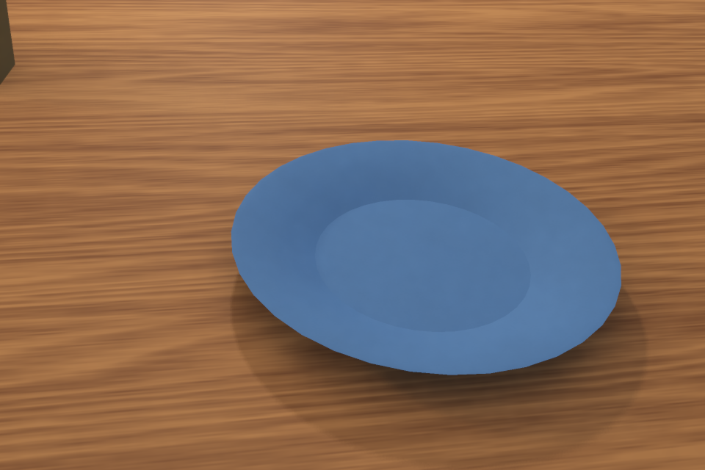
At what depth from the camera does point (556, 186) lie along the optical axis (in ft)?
1.625

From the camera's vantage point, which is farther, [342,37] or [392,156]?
[342,37]

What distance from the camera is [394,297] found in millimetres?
433

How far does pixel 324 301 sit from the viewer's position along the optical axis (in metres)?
0.419

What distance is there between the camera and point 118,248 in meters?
0.453

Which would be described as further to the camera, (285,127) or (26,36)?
(26,36)

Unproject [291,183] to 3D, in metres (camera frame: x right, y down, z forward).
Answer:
(-0.030, -0.026, 0.484)

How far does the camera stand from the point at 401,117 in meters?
0.577

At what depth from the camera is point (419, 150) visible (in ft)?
1.697

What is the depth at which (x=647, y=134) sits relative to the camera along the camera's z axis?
58.4 cm

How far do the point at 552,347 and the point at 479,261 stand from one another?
76 millimetres

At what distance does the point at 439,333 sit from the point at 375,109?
0.684 feet

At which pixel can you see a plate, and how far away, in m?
(426, 257), 0.459 m

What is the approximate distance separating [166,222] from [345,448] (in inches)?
6.49

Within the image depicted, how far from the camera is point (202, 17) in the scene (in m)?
0.673

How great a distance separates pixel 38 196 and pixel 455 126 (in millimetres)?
241

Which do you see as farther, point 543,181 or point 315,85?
point 315,85

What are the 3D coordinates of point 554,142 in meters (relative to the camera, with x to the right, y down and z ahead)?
(0.119, -0.054, 0.567)
